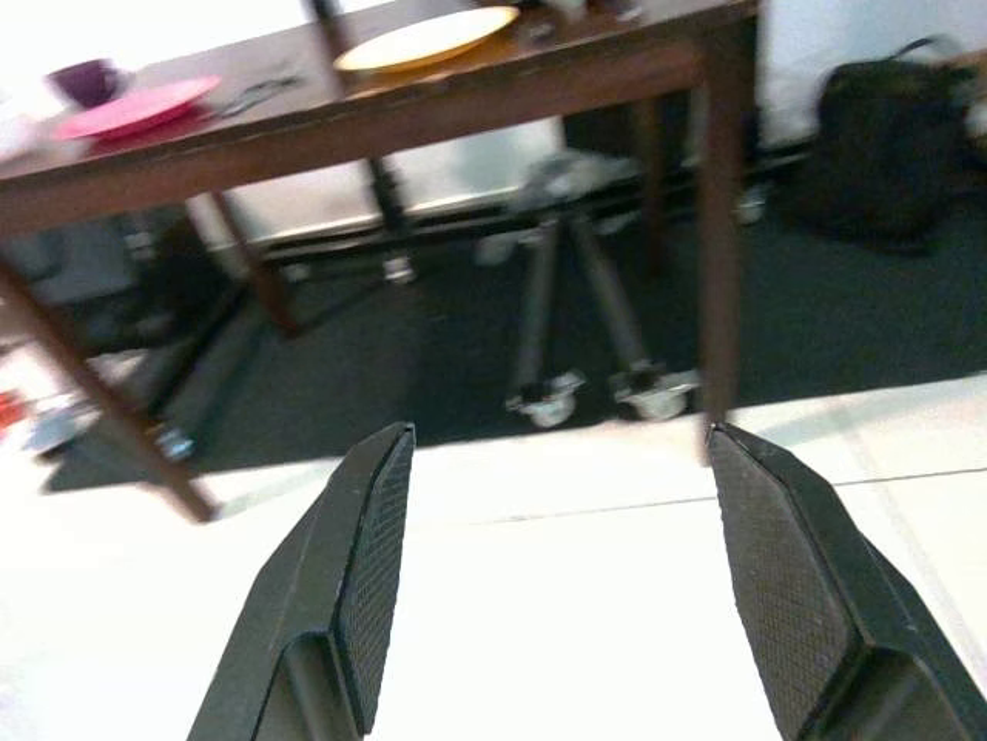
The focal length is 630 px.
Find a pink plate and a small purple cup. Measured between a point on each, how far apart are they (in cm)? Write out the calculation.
Pink plate: pixel (136, 105), depth ≈ 82.6 cm
Small purple cup: pixel (85, 79), depth ≈ 87.1 cm
Gap in the image plane ≈ 11.0 cm
Depth gap = 87.1 − 82.6 = 4.5 cm
Distance = √(gap in the image plane² + depth gap²) = √(11.0² + 4.5²) = 11.9 cm
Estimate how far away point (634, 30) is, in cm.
60.5
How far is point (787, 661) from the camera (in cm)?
8.2
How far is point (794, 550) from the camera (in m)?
0.08
